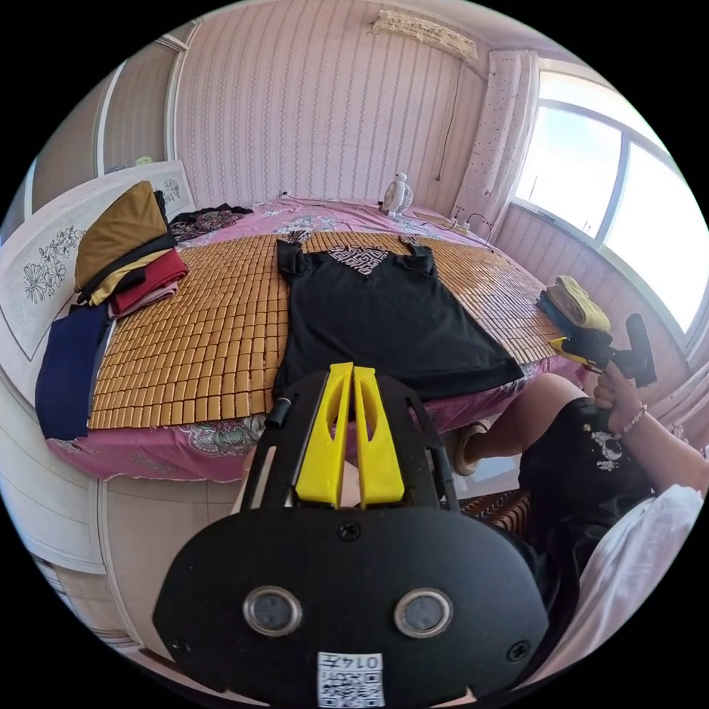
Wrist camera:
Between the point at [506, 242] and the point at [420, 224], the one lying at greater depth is the point at [506, 242].
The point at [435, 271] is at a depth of 0.767 m.
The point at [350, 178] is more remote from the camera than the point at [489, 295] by 1.061 m.
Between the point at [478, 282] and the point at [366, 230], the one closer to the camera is the point at [478, 282].
